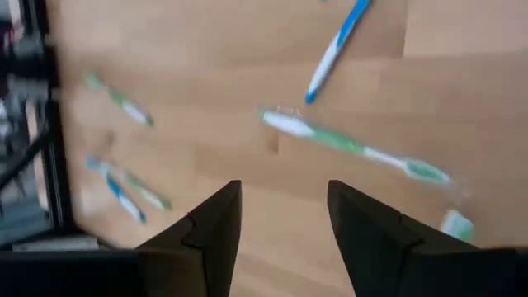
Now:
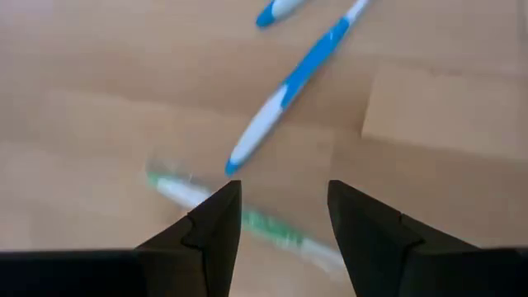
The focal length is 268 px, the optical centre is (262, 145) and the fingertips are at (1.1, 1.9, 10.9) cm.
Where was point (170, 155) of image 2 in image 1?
[272, 99]
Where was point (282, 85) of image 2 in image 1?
[337, 32]
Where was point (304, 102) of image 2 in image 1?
[355, 41]
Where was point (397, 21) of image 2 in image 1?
out of view
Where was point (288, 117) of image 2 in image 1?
[346, 54]
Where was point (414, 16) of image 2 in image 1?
out of view
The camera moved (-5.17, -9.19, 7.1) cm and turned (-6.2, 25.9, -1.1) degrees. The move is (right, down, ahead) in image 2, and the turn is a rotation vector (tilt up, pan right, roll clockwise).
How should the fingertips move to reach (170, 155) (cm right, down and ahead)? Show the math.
Match in image 1: (272, 99)
Lens distortion: small
Corrected for the turn = (272, 99) rotated by (6.2, -25.9, 1.1) degrees = (144, 61)
Shift in y = 61 - 155 = -94 px
Pixels from centre = 61 - 145 = -84 px
Depth = (focal length × move down - pixels from centre × move ahead) / shift = (268 × (-9.19) - (-84) × 7.1) / (-94) = (-2462.92 - (-596.4)) / (-94) = -1866.52 / (-94) = 19.9 cm
Right of the camera = (x - centre x) × depth / focal length = (170 - 262) × 19.9 / 268 = -6.8 cm
Down from the camera = (y - centre y) × depth / focal length = (155 - 145) × 19.9 / 268 = 0.7 cm
From the fingertips = (right, down, depth) - fingertips = (-6.8, 0.7, 19.9) - (1.1, 1.9, 10.9) = (-7.9, -1.2, 9.0) cm
Between the fingers? no
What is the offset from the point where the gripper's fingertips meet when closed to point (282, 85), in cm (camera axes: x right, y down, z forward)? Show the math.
Match in image 1: (337, 32)
Lens distortion: small
Corrected for the turn = (337, 32) rotated by (6.2, -25.9, 1.1) degrees = (217, -1)
Shift in y = -1 - 85 = -86 px
Pixels from centre = -1 - 145 = -146 px
Depth = (focal length × move down - pixels from centre × move ahead) / shift = (268 × (-9.19) - (-146) × 7.1) / (-86) = (-2462.92 - (-1036.6)) / (-86) = -1426.32 / (-86) = 16.6 cm
Right of the camera = (x - centre x) × depth / focal length = (282 - 262) × 16.6 / 268 = 1.2 cm
Down from the camera = (y - centre y) × depth / focal length = (85 - 145) × 16.6 / 268 = -3.7 cm
From the fingertips = (right, down, depth) - fingertips = (1.2, -3.7, 16.6) - (1.1, 1.9, 10.9) = (0.1, -5.6, 5.7) cm
Between the fingers? no
